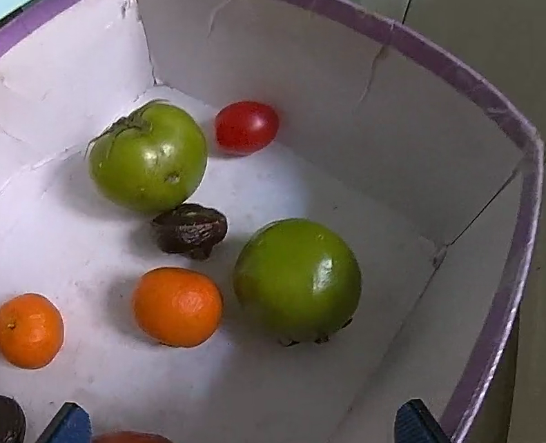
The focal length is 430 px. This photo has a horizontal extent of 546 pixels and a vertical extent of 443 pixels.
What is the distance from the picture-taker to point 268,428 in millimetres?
208

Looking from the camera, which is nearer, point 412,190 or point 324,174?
point 412,190

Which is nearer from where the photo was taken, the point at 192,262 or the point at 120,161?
the point at 120,161

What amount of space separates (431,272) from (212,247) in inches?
5.49

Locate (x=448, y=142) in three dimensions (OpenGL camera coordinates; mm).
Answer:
(94, 45, -212)

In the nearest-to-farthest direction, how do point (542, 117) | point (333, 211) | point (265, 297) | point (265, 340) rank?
point (265, 297), point (265, 340), point (333, 211), point (542, 117)

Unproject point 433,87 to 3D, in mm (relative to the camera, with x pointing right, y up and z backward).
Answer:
(80, 69, -195)

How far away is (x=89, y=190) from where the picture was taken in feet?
0.87

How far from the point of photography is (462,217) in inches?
9.45

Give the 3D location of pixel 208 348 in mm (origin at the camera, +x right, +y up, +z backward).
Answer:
(-36, -70, -226)

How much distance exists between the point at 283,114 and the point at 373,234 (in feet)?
0.32

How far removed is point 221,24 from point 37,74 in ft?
0.38

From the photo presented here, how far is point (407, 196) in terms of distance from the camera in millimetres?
259

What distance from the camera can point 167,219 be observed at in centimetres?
23.9

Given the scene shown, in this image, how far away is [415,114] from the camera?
8.40 inches

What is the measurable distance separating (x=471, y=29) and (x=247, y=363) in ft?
1.54

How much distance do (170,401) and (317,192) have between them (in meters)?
0.16

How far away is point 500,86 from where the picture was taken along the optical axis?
496 mm

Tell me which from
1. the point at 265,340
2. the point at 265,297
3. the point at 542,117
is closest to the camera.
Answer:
the point at 265,297

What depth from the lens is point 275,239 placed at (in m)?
0.21

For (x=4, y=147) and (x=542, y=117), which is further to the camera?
(x=542, y=117)

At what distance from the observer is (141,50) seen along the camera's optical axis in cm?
28.8

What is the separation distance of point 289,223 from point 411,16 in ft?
1.28
